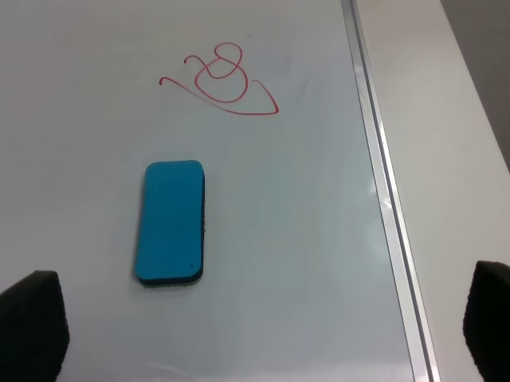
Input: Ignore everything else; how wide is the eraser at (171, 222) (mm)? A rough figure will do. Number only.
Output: 60
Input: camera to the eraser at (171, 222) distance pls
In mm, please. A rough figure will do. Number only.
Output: 450
